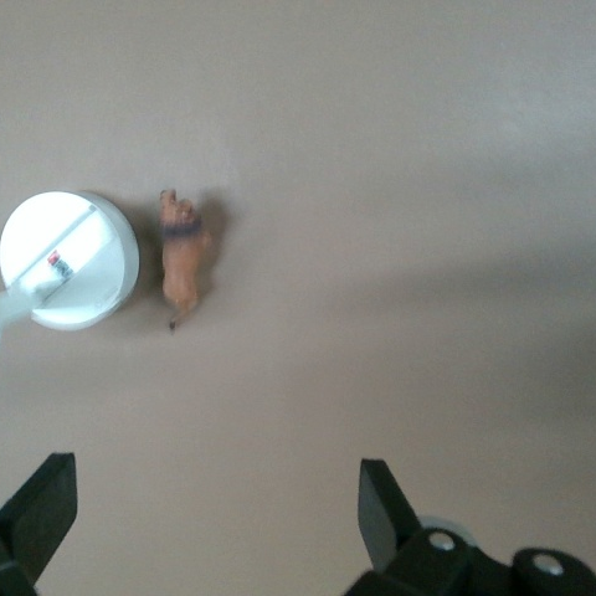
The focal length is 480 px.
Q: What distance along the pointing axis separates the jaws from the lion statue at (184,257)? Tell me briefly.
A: 22.6cm from the fingertips.
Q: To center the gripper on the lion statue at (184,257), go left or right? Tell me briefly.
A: The lion statue at (184,257)? left.
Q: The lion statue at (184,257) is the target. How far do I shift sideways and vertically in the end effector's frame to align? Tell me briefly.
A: The gripper should go 4.1cm to the left and 7.9cm up.
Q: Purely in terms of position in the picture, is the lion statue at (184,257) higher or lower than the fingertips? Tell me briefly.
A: In the picture, the lion statue at (184,257) appears higher than the fingertips.
